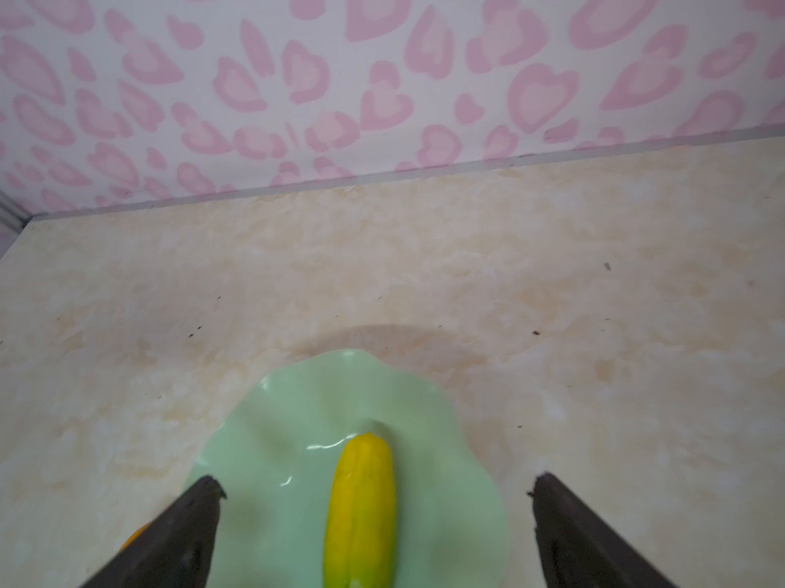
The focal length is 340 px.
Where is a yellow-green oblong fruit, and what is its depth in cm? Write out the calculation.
Pixel: (360, 537)
Endpoints: (328, 517), (395, 520)
Size in pixels = √((395 - 328)² + (520 - 517)²) = 67 px
Real size ≈ 4.6 cm
Depth = focal length · real size / size in pixels = 340 · 4.6 / 67 = 23.3 cm
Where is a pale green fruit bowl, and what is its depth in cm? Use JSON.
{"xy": [271, 454], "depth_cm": 28.5}
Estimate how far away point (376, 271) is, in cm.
39.0
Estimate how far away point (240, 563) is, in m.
0.25
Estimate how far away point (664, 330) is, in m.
0.29
